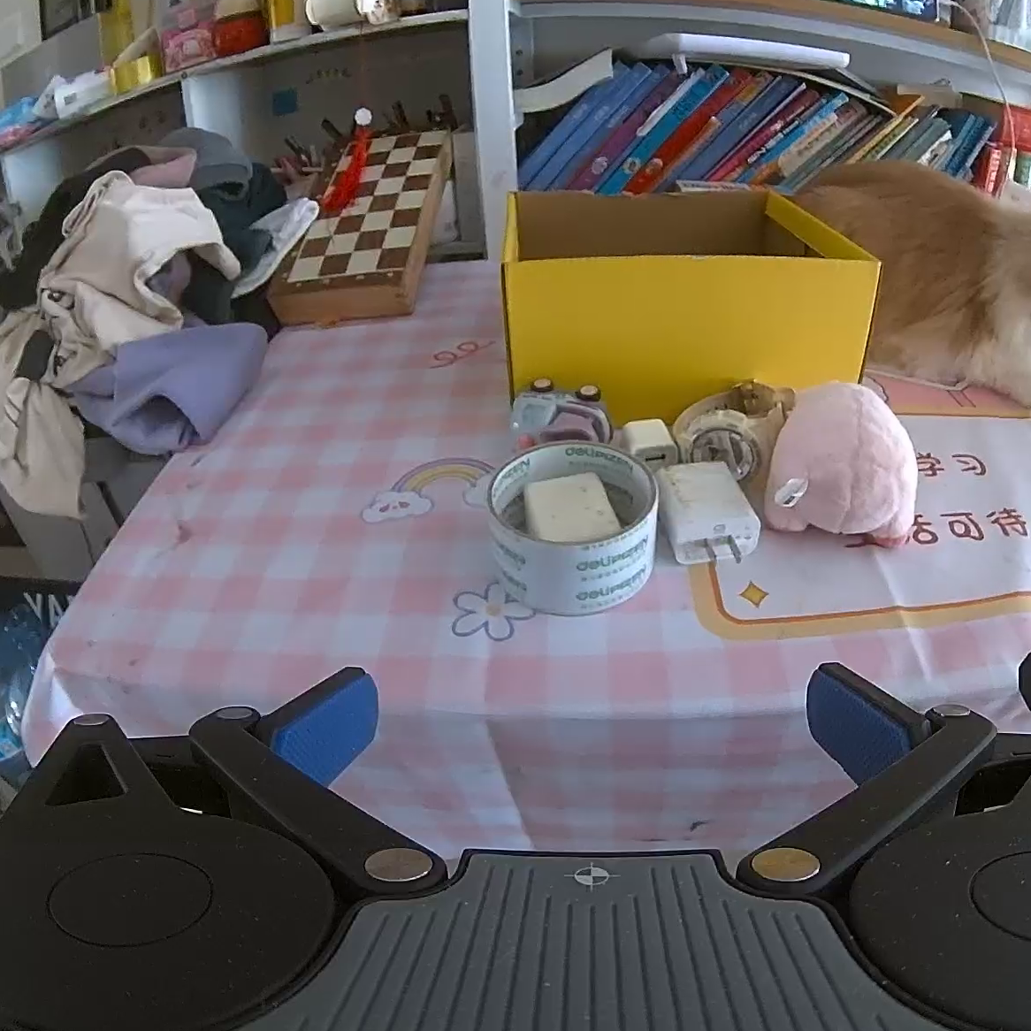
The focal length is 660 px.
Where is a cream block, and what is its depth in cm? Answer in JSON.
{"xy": [571, 506], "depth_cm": 32.4}
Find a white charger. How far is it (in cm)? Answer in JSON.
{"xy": [708, 507], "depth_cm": 32.8}
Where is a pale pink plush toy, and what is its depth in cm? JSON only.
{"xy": [845, 459], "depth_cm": 30.2}
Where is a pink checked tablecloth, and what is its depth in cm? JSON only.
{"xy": [310, 468], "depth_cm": 40.4}
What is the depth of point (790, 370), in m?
0.416
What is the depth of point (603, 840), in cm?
31.2
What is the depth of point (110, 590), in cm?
31.5
